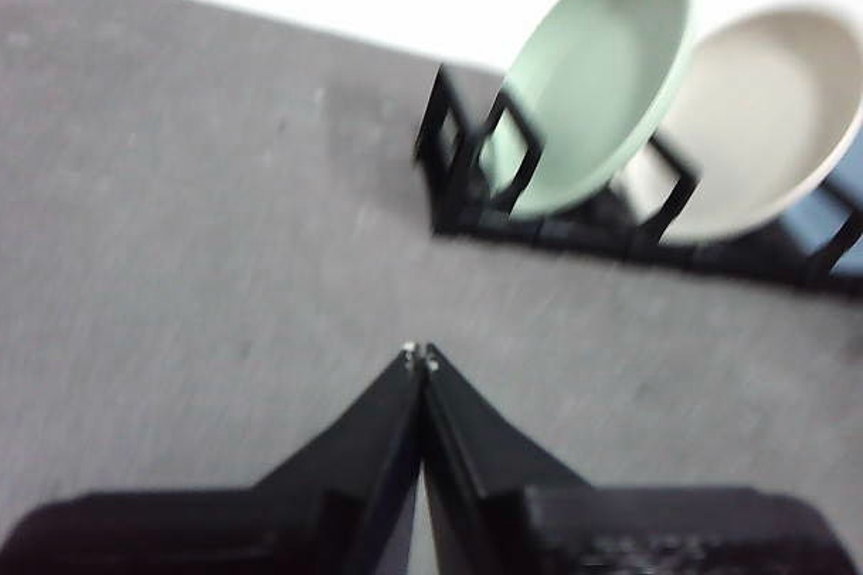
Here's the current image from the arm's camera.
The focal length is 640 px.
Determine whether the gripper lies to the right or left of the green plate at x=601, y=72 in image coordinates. Left.
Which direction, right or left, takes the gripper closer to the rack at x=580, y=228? Right.
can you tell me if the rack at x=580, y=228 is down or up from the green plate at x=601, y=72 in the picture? Down.
